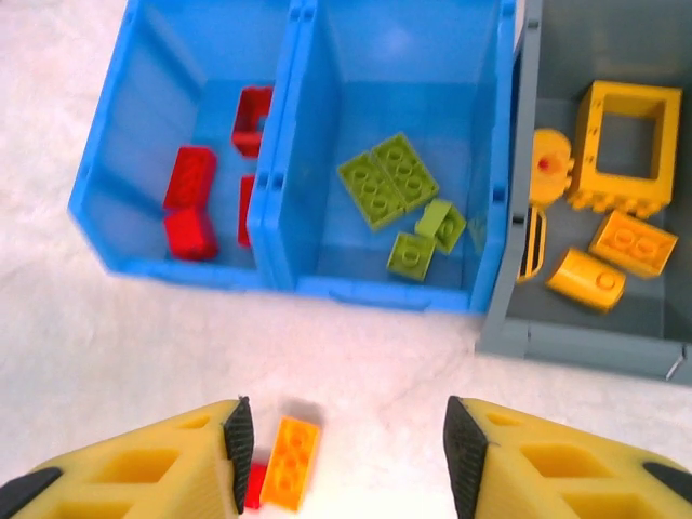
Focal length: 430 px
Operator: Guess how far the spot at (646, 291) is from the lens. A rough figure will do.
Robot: 33 cm from the camera.
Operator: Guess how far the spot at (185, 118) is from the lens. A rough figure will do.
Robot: 42 cm from the camera.
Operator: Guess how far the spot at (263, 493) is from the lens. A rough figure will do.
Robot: 32 cm from the camera.
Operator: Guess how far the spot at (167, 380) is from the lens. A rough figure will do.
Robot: 38 cm from the camera.
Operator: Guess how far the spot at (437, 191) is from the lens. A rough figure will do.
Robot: 36 cm from the camera.
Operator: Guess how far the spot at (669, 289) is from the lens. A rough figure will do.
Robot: 32 cm from the camera.
